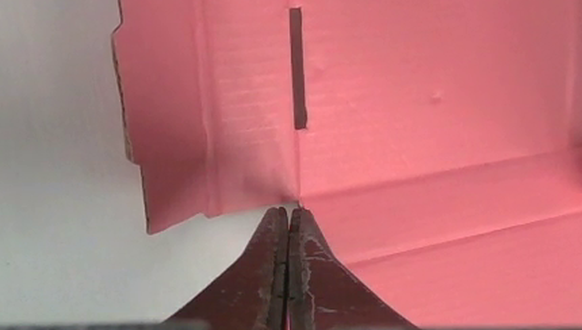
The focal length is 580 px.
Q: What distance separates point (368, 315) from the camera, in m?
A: 0.081 meters.
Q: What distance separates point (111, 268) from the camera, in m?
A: 0.164 meters.
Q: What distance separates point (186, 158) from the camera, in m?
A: 0.155 meters.
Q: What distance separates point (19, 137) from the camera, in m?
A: 0.155 meters.
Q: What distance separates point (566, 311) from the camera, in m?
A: 0.208 meters.
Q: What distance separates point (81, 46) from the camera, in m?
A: 0.158 meters.
